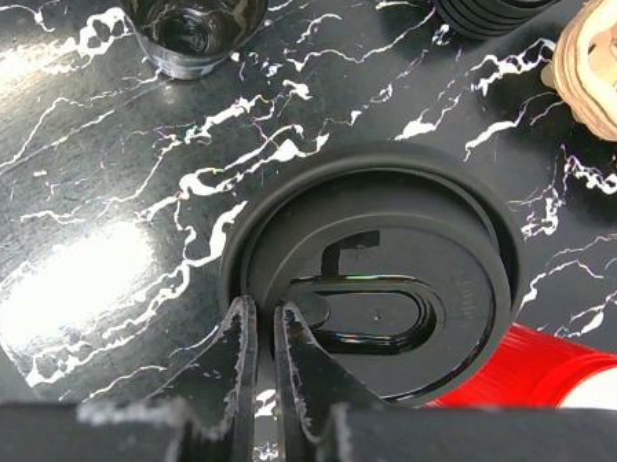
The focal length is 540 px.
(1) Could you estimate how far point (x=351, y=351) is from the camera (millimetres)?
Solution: ~154 millimetres
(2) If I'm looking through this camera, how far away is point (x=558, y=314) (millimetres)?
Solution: ~490 millimetres
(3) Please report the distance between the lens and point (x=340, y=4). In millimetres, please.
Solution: ~424 millimetres
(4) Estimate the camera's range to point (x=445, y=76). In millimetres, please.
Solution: ~449 millimetres
